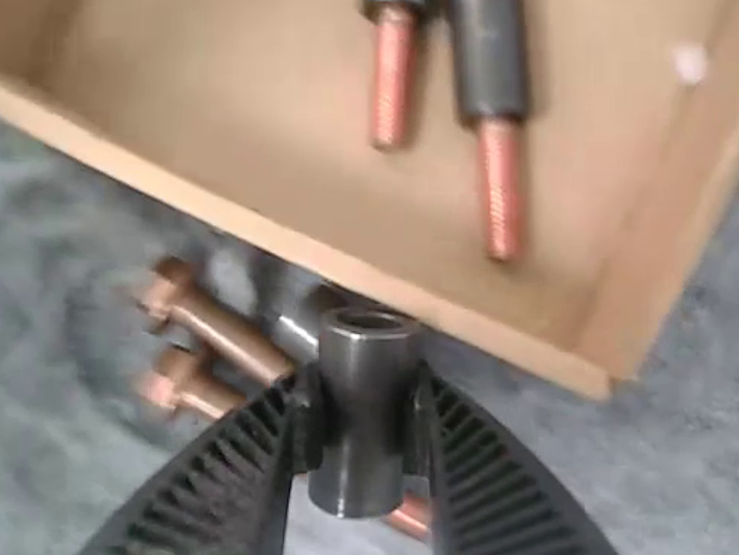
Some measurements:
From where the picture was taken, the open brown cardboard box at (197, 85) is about 7.2 in away.
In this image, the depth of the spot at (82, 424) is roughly 7.1 in.
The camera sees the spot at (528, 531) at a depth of 3.5 in.
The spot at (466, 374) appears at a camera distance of 6.9 in.
